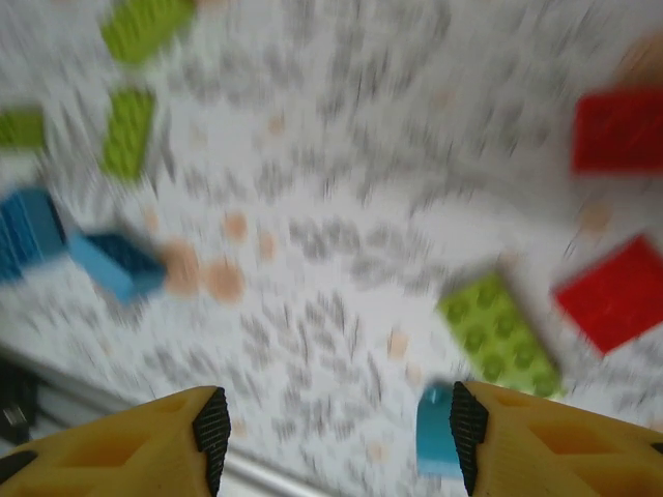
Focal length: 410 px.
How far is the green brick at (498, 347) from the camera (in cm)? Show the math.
Real size ≈ 3.2 cm
Edge pixels: (472, 364), (531, 327)
Apparent size = √((531 - 472)² + (364 - 327)²) = 70 px
Distance from the camera = focal length · real size / apparent size = 410 · 3.2 / 70 = 18.7 cm
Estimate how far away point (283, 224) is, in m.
0.250
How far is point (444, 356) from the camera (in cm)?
21.8
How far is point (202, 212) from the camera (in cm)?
27.3
